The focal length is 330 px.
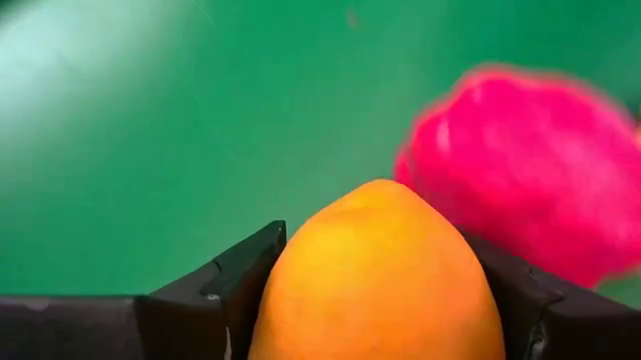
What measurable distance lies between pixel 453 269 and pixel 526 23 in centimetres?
22.9

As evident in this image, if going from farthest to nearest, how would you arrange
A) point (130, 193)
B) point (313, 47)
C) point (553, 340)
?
point (313, 47) → point (130, 193) → point (553, 340)

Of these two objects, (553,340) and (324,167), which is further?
(324,167)

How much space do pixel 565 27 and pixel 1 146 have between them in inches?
14.60

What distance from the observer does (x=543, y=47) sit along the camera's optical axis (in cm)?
21.1

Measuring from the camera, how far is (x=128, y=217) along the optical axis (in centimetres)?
17.6

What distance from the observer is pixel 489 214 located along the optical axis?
0.105m

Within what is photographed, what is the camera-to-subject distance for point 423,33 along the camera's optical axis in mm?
220

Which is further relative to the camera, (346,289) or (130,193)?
(130,193)

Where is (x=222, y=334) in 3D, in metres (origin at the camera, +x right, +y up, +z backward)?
(-0.020, -0.030, -0.063)

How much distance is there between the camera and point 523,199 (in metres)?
0.100

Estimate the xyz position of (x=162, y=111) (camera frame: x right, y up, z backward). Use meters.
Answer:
(-0.101, 0.046, -0.204)

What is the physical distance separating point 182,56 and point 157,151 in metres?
0.075

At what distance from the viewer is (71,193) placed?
0.600ft

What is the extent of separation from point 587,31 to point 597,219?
0.628ft

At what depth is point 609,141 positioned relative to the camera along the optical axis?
10.1 cm

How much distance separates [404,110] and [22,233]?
225mm

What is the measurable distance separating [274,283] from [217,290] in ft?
0.048

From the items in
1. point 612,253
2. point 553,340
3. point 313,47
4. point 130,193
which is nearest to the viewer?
point 553,340

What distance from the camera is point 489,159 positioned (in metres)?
0.106

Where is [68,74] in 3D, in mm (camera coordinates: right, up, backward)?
(-174, 75, -219)

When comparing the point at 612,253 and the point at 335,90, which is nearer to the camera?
the point at 612,253

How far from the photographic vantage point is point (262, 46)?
8.76 inches
